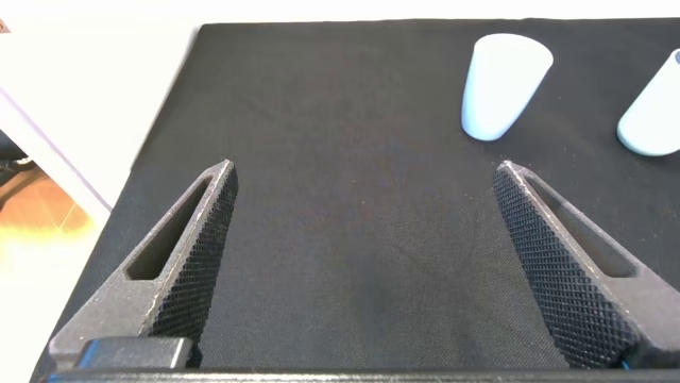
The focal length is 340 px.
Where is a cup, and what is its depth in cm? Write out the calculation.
Location: (511, 63)
Edge pixels: (469, 67), (527, 103)
Apparent size = √((527 - 469)² + (103 - 67)²) = 68 px
Real size ≈ 7.2 cm
Depth = focal length × real size / apparent size = 340 × 7.2 / 68 = 36.0 cm
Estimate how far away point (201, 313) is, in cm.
9.1
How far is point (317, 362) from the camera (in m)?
0.263
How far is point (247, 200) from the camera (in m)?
0.355
